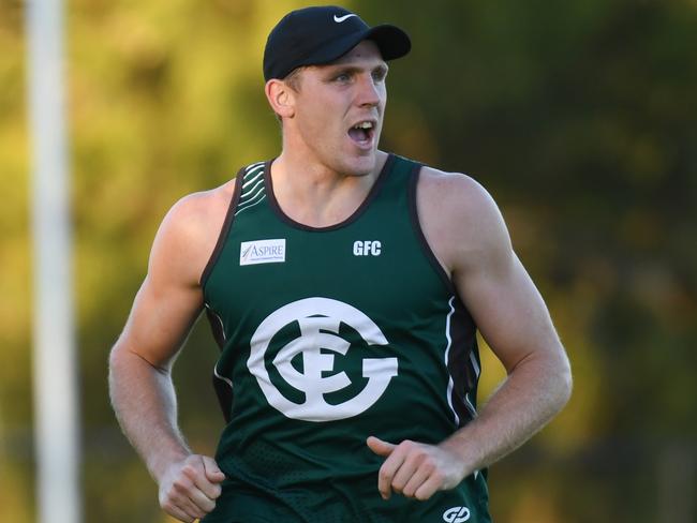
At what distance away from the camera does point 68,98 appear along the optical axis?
33.9 metres

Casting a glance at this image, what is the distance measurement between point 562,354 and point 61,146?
63.0 ft

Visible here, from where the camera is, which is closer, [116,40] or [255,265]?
[255,265]

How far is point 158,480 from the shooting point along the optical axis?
10.3m

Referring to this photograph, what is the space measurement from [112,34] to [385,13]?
3437mm

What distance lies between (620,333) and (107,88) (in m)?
6.21

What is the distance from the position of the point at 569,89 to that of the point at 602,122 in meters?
0.48

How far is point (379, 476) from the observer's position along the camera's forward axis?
31.7 feet

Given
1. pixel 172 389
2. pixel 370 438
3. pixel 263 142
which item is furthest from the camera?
pixel 263 142

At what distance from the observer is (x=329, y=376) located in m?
10.1

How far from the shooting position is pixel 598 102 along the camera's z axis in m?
34.2

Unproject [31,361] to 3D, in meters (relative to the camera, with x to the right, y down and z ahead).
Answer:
(-3.33, 1.05, 35.75)

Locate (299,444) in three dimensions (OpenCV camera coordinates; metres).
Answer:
(-0.15, 0.55, 10.25)

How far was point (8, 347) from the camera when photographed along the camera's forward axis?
3534 cm

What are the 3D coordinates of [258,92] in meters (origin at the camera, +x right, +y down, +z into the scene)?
(-0.83, -1.57, 31.58)

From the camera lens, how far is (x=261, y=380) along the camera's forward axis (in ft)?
33.9

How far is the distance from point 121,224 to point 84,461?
292 cm

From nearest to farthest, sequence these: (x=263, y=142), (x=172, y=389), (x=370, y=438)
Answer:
1. (x=370, y=438)
2. (x=172, y=389)
3. (x=263, y=142)

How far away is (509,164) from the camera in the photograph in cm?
3475

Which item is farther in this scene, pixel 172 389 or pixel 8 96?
pixel 8 96

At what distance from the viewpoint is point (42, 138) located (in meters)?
29.2

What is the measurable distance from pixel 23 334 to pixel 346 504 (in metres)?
25.3

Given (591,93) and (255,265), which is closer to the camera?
(255,265)
